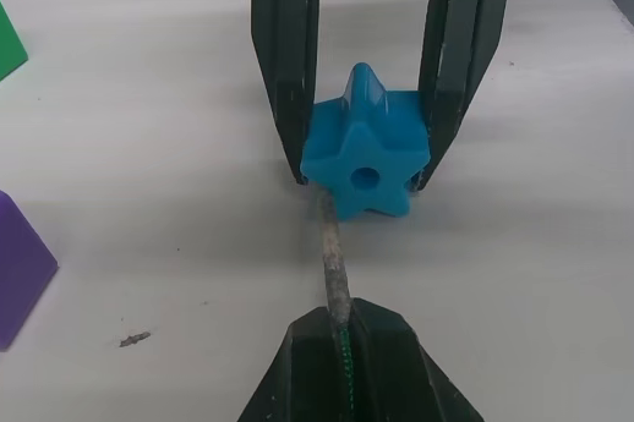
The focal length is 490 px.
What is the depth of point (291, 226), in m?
0.136
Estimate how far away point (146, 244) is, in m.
0.138
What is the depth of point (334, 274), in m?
0.106
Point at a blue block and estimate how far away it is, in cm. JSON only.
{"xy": [366, 144], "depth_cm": 11.8}
